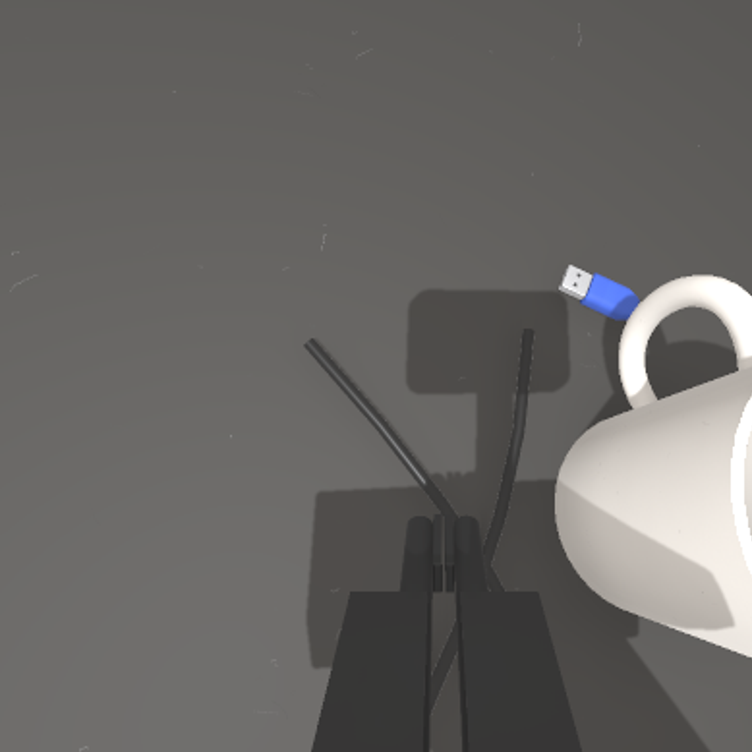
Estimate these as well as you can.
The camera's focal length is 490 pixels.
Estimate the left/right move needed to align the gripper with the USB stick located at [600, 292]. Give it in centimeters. Right by 7 cm
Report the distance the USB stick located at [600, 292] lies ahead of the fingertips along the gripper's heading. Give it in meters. 0.10 m
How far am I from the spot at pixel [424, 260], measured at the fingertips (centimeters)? 13 cm
